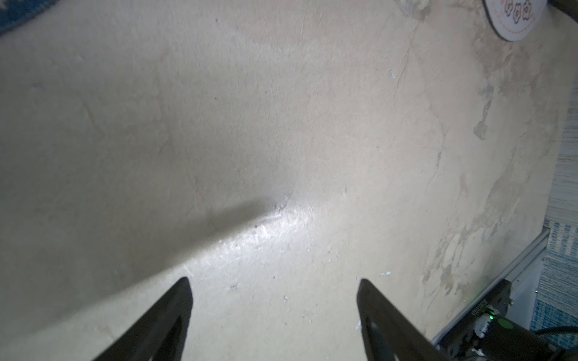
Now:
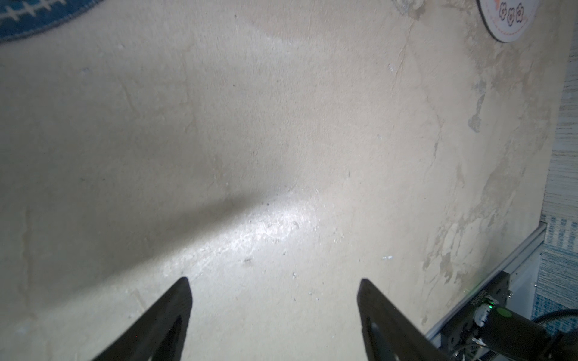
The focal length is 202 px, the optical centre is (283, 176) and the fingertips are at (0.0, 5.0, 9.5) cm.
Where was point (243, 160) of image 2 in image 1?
[227, 180]
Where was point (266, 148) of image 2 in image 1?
[254, 166]
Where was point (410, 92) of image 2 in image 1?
[413, 99]
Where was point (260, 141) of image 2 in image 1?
[247, 158]
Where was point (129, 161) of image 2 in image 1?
[94, 187]
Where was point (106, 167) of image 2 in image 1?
[66, 196]
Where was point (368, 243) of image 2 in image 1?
[366, 260]
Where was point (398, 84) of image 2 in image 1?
[400, 91]
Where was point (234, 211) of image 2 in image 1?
[217, 235]
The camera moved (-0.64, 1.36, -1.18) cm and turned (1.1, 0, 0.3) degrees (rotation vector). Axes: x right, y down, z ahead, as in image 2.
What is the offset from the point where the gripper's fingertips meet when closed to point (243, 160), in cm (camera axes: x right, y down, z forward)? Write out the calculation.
In image 1: (227, 180)
Lens distortion: small
With the camera's turn undone = (227, 180) rotated by (-1.1, 0, -0.3) degrees = (227, 184)
Shift in y = 184 - 160 = 24 px
Pixels from centre = 184 - 176 = 8 px
Depth = (focal length · move down - pixels from centre · move ahead) / shift = (202 · 1.36 - 8 · (-1.18)) / 24 = (274.72 - (-9.44)) / 24 = 284.16 / 24 = 11.8 cm
Right of the camera = (x - centre x) · depth / focal length = (243 - 283) · 11.8 / 202 = -2.3 cm
Down from the camera = (y - centre y) · depth / focal length = (160 - 176) · 11.8 / 202 = -0.9 cm
Offset = (right, down, depth) - fingertips = (-2.3, -0.9, 11.8) - (0.0, 5.0, 9.5) = (-2.3, -5.9, 2.3) cm
Between the fingers? no
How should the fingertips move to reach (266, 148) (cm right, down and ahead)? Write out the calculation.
In image 1: (254, 166)
Lens distortion: small
With the camera's turn undone = (254, 166) rotated by (-1.1, 0, -0.3) degrees = (254, 170)
Shift in y = 170 - 148 = 22 px
Pixels from centre = 170 - 176 = -6 px
Depth = (focal length · move down - pixels from centre · move ahead) / shift = (202 · 1.36 - (-6) · (-1.18)) / 22 = (274.72 - 7.08) / 22 = 267.64 / 22 = 12.2 cm
Right of the camera = (x - centre x) · depth / focal length = (266 - 283) · 12.2 / 202 = -1.0 cm
Down from the camera = (y - centre y) · depth / focal length = (148 - 176) · 12.2 / 202 = -1.7 cm
Offset = (right, down, depth) - fingertips = (-1.0, -1.7, 12.2) - (0.0, 5.0, 9.5) = (-1.0, -6.7, 2.7) cm
Between the fingers? no
